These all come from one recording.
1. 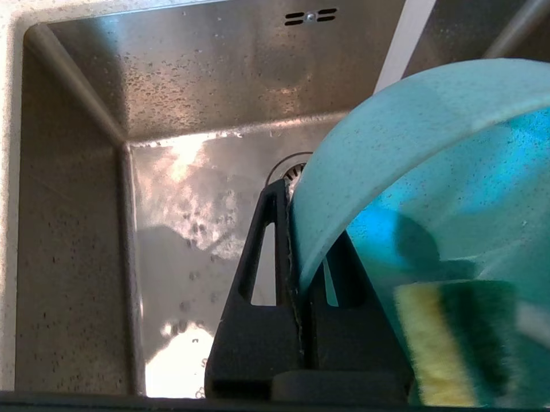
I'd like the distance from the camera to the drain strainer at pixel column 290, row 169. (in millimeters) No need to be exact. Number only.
448
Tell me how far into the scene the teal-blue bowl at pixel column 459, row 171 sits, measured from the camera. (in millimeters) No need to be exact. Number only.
139
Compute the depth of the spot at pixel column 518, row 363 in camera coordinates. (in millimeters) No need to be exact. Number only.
136
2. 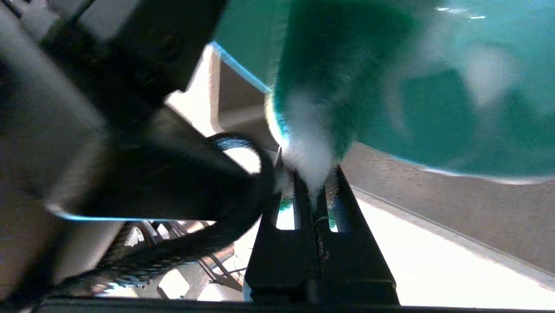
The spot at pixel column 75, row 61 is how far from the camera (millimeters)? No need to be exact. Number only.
61
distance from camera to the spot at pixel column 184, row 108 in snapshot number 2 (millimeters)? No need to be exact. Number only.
351
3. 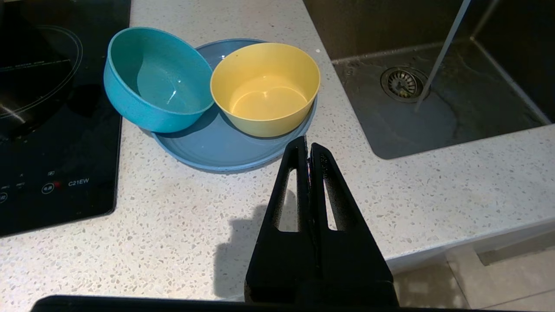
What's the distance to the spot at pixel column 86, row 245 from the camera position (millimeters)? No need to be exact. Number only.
274
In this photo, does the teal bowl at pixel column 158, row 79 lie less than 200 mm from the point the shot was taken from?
no
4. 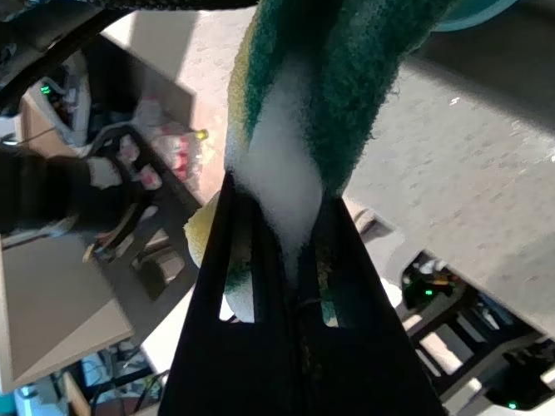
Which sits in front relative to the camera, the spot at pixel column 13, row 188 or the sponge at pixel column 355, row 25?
sponge at pixel column 355, row 25
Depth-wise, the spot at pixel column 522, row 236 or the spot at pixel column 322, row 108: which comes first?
spot at pixel column 322, row 108
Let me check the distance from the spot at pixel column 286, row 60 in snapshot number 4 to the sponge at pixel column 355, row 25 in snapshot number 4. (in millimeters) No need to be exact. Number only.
13
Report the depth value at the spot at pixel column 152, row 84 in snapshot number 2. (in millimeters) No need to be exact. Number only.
72
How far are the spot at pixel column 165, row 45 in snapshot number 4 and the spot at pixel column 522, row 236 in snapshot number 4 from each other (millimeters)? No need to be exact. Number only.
335
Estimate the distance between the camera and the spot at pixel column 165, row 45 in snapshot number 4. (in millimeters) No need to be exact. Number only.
475
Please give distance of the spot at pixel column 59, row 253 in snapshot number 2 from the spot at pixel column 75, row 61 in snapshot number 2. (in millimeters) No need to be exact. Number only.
45
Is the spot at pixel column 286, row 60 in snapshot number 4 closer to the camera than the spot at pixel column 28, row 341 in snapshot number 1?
yes
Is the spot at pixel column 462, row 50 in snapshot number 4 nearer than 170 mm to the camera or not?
no
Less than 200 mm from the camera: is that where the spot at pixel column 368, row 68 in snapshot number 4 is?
yes
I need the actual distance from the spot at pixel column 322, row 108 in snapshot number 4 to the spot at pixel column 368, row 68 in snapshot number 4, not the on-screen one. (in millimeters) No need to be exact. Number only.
10
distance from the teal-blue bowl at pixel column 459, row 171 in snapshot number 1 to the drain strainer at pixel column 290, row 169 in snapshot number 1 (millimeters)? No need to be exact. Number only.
315
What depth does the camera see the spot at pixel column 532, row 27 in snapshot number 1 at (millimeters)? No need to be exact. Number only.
357
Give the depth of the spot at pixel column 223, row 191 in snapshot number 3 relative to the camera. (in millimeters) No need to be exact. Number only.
300
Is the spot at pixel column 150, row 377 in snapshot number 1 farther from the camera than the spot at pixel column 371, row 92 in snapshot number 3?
no
